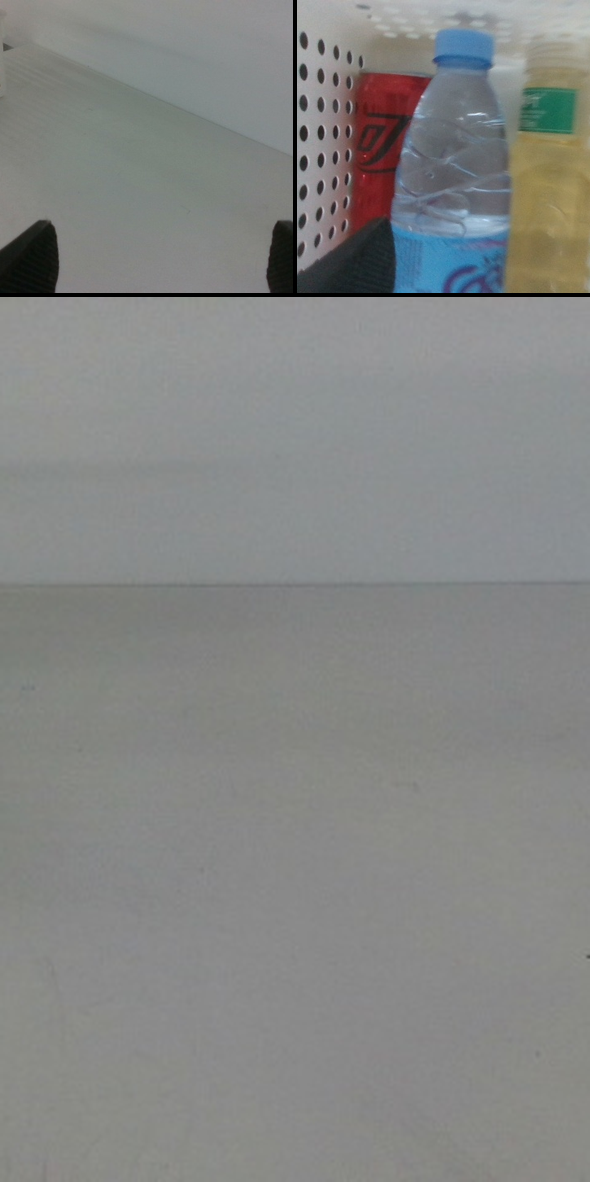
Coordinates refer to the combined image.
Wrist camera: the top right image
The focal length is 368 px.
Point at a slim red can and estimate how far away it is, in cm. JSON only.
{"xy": [377, 147], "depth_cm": 24.6}
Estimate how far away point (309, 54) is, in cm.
18.9
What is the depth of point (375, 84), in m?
0.246
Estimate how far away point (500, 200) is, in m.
0.205
